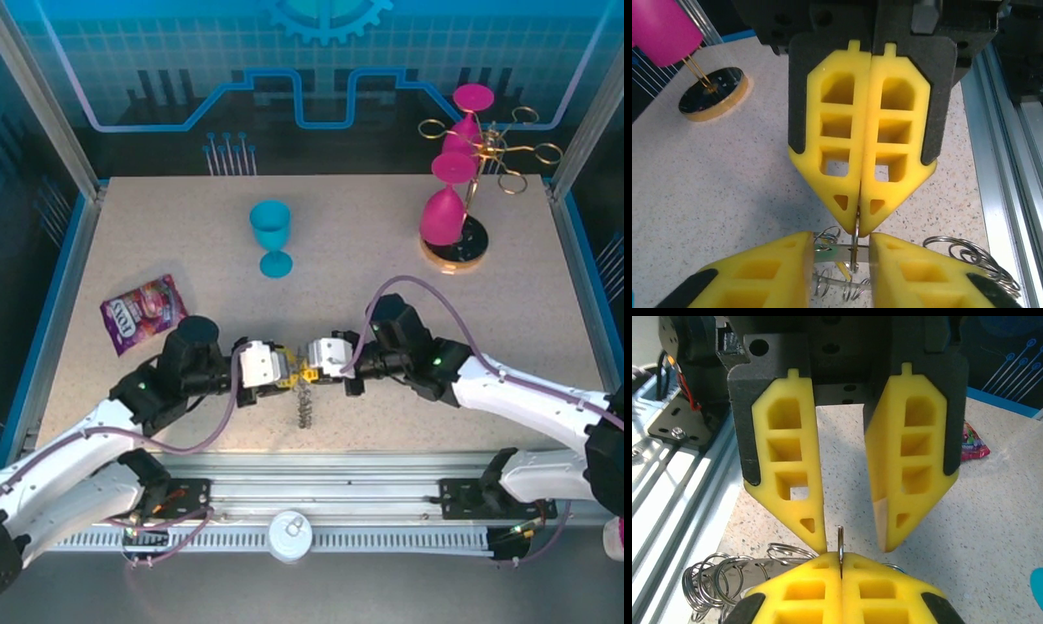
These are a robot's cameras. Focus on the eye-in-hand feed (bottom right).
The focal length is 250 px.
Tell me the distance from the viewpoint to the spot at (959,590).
292 mm
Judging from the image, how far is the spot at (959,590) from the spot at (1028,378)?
606 mm
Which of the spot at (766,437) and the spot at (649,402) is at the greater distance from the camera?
The spot at (649,402)
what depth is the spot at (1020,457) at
503 mm
